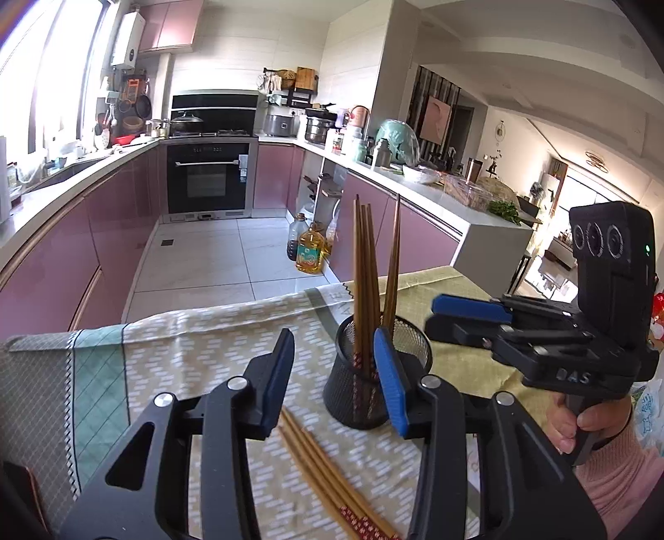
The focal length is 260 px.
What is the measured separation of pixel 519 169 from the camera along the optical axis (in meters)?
4.126

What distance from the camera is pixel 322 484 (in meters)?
0.169

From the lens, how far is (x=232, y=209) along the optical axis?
7.319 ft

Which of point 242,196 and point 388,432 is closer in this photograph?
point 388,432

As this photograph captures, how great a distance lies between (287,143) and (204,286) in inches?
56.85

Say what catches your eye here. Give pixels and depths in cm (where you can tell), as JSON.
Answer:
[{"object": "cloth-covered counter", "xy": [187, 357], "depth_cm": 24.7}, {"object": "standing chopsticks", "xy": [364, 269], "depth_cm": 23.8}, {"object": "black mesh holder", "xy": [369, 382]}, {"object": "loose chopsticks", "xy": [328, 477], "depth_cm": 17.4}]

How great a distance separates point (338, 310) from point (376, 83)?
174.7cm

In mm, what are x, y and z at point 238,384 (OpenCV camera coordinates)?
(-32, 39, 76)

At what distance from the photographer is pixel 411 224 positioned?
922 mm

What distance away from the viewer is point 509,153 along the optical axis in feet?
12.483

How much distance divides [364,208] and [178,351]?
0.262 meters

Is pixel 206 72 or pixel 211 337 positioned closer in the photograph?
pixel 211 337

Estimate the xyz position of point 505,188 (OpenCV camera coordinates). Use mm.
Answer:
(1591, -741, 1886)

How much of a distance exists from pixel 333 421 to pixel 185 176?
2284 mm

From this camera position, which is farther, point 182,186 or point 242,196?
point 242,196

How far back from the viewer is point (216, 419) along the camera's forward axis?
0.060 m

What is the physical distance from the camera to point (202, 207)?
82.17 inches

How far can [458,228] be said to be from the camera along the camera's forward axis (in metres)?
0.720
